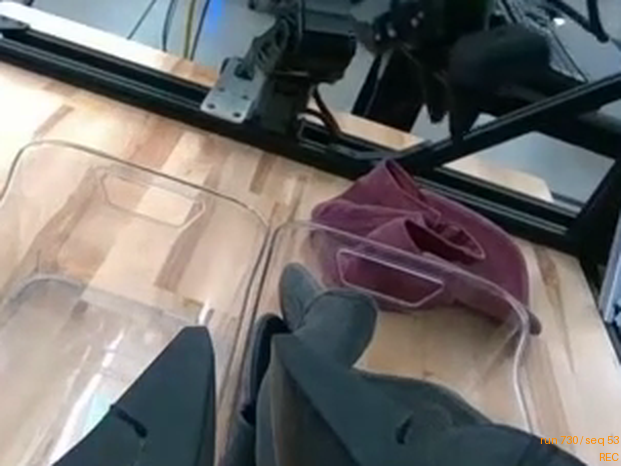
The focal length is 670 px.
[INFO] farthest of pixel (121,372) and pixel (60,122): pixel (60,122)
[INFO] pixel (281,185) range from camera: 72.7 cm
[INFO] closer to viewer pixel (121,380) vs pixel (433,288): pixel (121,380)
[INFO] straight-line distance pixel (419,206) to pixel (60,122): 37.7 cm
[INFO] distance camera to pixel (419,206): 67.3 cm
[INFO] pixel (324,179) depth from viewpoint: 77.0 cm
